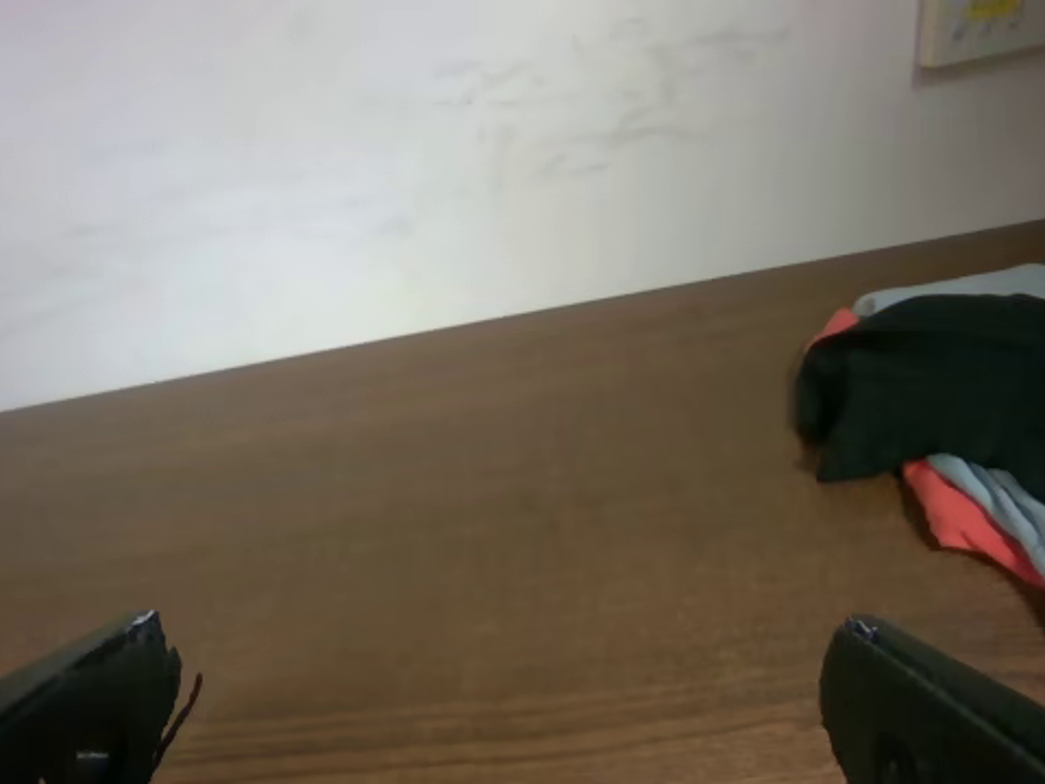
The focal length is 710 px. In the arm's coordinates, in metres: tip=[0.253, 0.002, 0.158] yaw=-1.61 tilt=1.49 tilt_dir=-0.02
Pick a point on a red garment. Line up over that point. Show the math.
Red garment: at (965, 530)
Spot straight below the gripper: below the image
Error right in the image ~ 0.175 m
Error up in the image ~ 0.171 m
Image right, in the arm's axes = (cos(yaw), sin(yaw)) = (cos(-1.61), sin(-1.61)) = (-0.039, -0.999)
Image up, in the arm's axes = (-sin(yaw), cos(yaw)) = (0.999, -0.039)
Move = error right * image right + error up * image up = 0.175 * (-0.039, -0.999) + 0.171 * (0.999, -0.039) = (0.164, -0.181) m
New position = tip + move = (0.253, 0.002) + (0.164, -0.181) = (0.417, -0.179) m
Distance to move = sqrt(0.164**2 + (-0.181)**2) = 0.244 m
Lined up before moving (within 0.02 m)? 0.244 >= 0.02, so no
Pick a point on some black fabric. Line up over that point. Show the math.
Black fabric: at (1041, 388)
Spot straight below the gripper: below the image
Error right in the image ~ 0.241 m
Error up in the image ~ 0.233 m
Image right, in the arm's axes = (cos(yaw), sin(yaw)) = (cos(-1.61), sin(-1.61)) = (-0.039, -0.999)
Image up, in the arm's axes = (-sin(yaw), cos(yaw)) = (0.999, -0.039)
Move = error right * image right + error up * image up = 0.241 * (-0.039, -0.999) + 0.233 * (0.999, -0.039) = (0.223, -0.250) m
New position = tip + move = (0.253, 0.002) + (0.223, -0.250) = (0.476, -0.248) m
Distance to move = sqrt(0.223**2 + (-0.250)**2) = 0.335 m
Lined up before moving (within 0.02 m)? 0.335 >= 0.02, so no
